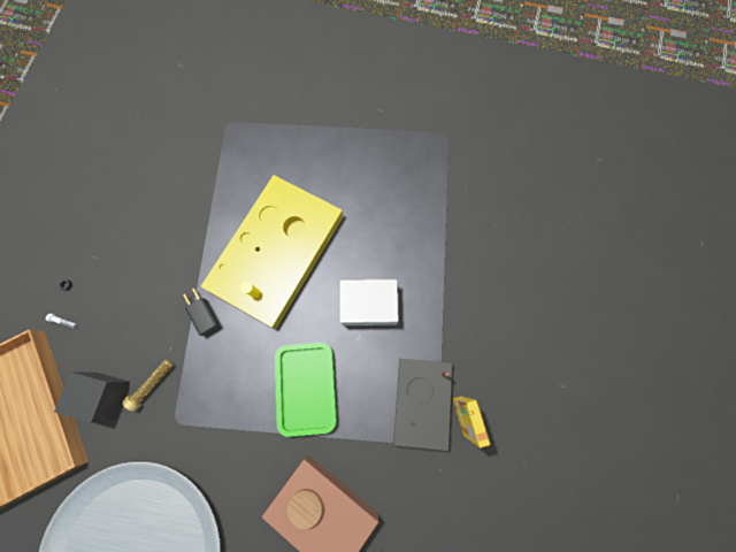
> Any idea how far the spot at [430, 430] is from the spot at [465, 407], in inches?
2.5
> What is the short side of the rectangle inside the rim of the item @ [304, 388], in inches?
2.2
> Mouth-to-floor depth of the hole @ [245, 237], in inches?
0.2
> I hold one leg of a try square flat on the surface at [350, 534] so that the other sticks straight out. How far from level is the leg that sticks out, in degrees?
90
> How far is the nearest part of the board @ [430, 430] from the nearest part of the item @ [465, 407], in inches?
0.2
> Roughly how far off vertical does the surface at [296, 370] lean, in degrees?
90
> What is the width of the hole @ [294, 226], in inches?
1.1
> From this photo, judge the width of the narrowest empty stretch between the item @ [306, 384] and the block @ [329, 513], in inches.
0.9
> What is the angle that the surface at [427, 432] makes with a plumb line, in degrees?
90
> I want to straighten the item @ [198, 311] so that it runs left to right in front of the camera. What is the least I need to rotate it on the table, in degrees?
58
